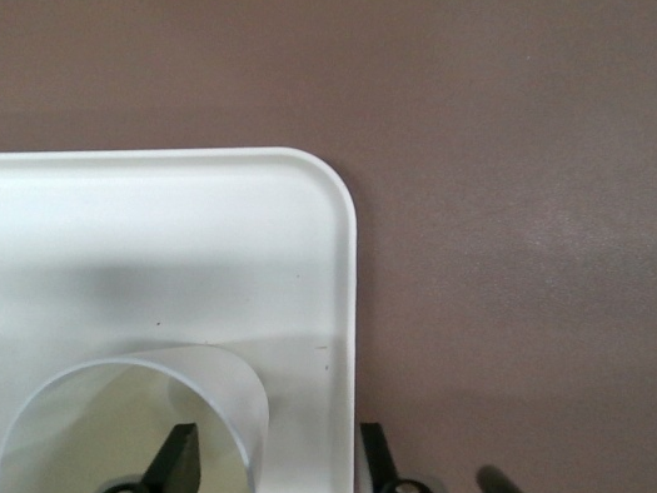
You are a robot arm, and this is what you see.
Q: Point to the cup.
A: (91, 442)
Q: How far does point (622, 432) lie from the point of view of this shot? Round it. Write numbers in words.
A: eight inches
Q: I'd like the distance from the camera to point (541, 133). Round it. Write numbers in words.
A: eight inches
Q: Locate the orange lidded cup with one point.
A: not in this picture
